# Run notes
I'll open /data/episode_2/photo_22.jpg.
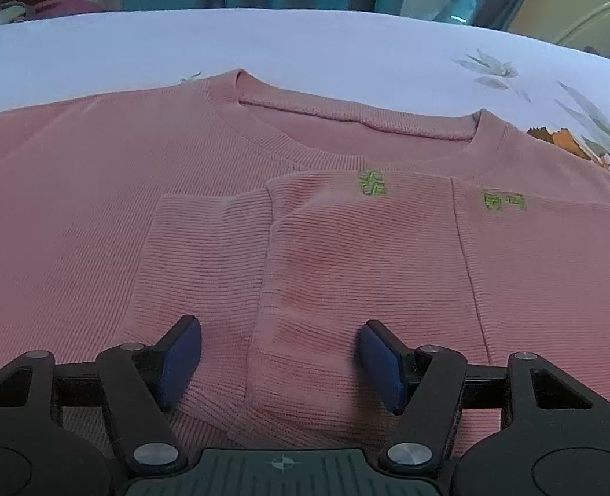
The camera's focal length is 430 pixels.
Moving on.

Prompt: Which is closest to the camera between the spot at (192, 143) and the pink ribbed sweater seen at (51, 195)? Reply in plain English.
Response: Going with the pink ribbed sweater seen at (51, 195).

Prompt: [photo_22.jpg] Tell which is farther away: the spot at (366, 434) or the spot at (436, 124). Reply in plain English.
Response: The spot at (436, 124) is farther.

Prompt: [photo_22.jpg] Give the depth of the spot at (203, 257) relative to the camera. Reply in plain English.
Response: 16.4 cm from the camera.

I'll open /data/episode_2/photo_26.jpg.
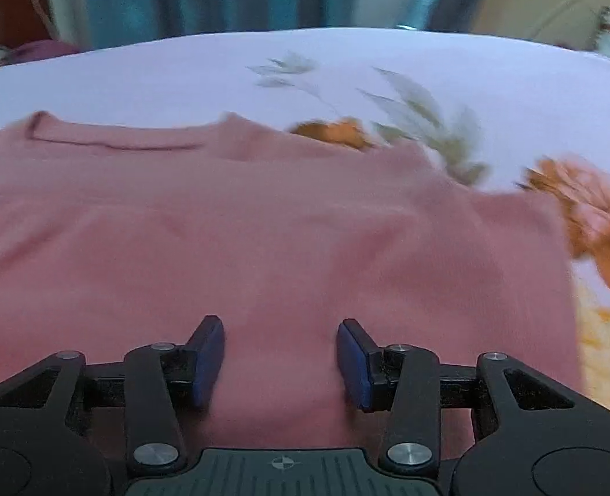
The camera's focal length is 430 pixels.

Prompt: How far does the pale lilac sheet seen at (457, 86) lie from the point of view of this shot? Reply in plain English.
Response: Somewhere near 30.2 cm.

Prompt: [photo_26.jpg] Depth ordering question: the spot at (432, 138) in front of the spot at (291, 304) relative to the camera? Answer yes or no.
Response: No

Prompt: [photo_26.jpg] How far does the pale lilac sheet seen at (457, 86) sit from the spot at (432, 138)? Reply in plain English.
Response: Looks like 8.0 cm.

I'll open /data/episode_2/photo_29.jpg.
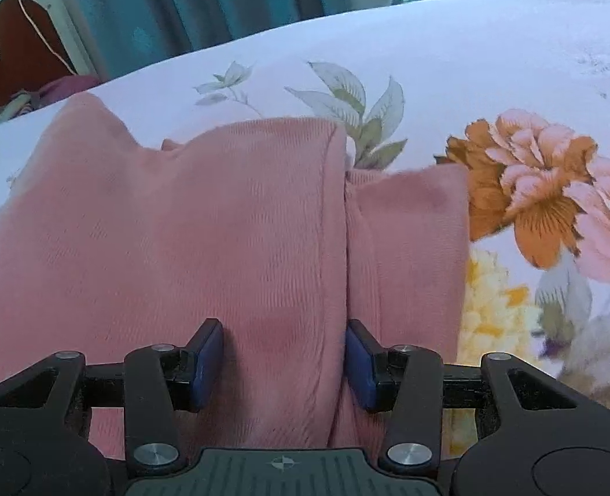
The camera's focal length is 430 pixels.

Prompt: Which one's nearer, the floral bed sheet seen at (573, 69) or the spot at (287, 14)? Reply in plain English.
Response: the floral bed sheet seen at (573, 69)

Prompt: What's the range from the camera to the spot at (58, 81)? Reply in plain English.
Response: The spot at (58, 81) sits about 127.3 cm away.

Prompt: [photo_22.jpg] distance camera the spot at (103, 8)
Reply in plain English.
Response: About 109.0 cm from the camera.

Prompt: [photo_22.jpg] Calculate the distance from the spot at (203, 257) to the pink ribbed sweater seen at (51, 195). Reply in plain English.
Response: roughly 8.7 cm

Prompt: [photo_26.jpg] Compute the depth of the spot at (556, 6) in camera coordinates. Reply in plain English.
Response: Roughly 95.5 cm from the viewpoint.

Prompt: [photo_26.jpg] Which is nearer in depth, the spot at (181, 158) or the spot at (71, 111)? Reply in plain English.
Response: That would be the spot at (181, 158).

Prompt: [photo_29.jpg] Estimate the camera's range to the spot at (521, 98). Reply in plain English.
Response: 24.4 cm.

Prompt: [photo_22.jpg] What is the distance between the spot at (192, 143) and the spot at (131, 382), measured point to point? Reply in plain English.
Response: Just about 15.9 cm.

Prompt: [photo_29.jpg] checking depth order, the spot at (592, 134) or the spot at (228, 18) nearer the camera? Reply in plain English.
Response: The spot at (592, 134), I think.

